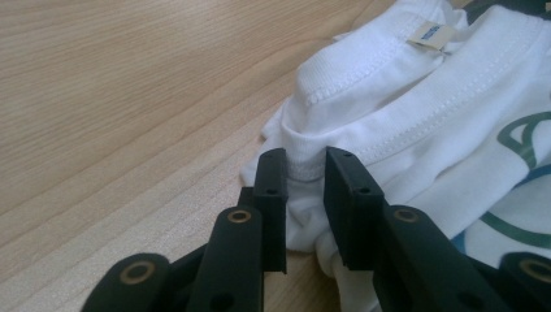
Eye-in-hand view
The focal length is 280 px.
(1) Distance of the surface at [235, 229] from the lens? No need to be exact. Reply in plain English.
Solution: In this image, the depth of the surface at [235, 229] is roughly 6 cm.
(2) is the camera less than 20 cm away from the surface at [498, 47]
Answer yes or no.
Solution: Yes
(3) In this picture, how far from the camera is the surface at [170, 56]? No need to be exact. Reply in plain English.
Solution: The surface at [170, 56] has a depth from the camera of 14 cm.
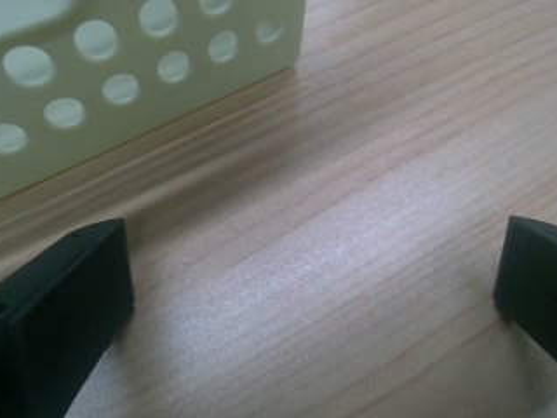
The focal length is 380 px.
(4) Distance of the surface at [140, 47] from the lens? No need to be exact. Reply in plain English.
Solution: In this image, the depth of the surface at [140, 47] is roughly 9 cm.
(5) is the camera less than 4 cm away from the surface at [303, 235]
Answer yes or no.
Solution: No
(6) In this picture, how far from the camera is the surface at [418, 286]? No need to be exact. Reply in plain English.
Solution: The surface at [418, 286] has a depth from the camera of 10 cm.
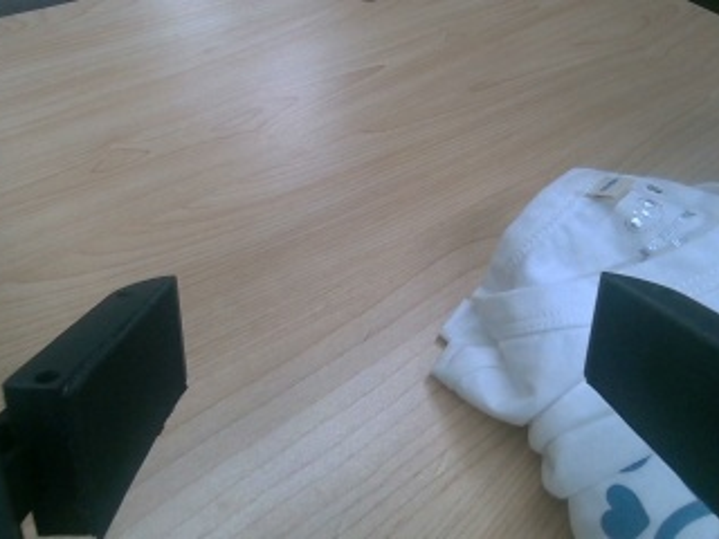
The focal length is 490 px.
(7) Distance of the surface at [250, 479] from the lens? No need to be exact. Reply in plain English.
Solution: In this image, the depth of the surface at [250, 479] is roughly 17 cm.
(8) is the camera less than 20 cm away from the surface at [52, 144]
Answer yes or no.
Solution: No
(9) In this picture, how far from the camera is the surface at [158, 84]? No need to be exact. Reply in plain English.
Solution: The surface at [158, 84] has a depth from the camera of 31 cm.
